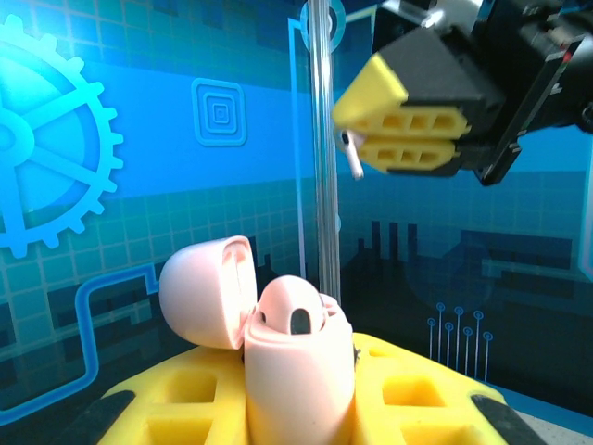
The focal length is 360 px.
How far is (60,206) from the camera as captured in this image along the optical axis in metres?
0.47

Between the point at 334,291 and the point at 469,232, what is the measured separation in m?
0.35

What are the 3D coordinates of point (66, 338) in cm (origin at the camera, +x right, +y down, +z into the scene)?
(-31.4, 15.9, 48.7)

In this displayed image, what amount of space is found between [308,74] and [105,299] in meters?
0.62

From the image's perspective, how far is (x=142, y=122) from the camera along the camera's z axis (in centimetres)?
54.9

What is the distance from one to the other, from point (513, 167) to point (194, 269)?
68.2cm

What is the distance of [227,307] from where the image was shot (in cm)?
7.0

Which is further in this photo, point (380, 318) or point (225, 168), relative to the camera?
point (380, 318)

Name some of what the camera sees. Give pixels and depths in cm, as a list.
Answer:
- pale pink charging case (296,380): 5.9 cm

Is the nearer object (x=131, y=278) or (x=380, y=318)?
(x=131, y=278)

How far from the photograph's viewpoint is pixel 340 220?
0.87 metres

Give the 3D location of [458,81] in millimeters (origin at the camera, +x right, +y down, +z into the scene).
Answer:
(74, -64, 163)

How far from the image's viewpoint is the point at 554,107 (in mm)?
182

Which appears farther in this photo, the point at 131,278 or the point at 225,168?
the point at 225,168

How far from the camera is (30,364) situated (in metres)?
0.46

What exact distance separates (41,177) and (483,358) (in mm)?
805

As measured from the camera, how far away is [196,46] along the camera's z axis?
1.997 ft

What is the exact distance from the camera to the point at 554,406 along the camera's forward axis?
62.6cm
